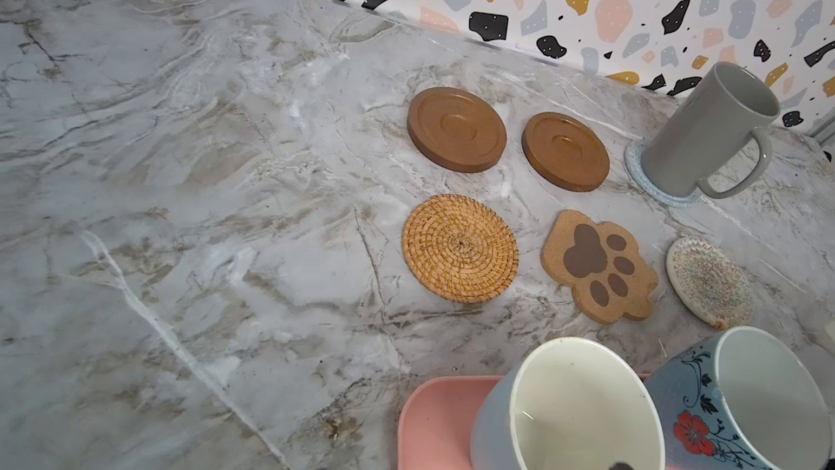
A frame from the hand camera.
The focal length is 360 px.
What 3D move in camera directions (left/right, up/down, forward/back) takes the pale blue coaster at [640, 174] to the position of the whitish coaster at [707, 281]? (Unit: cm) right by 4.7, then down by 12.3, then back by 5.5
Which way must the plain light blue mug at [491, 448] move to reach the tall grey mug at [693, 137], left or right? right
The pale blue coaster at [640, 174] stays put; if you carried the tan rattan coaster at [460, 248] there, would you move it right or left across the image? right
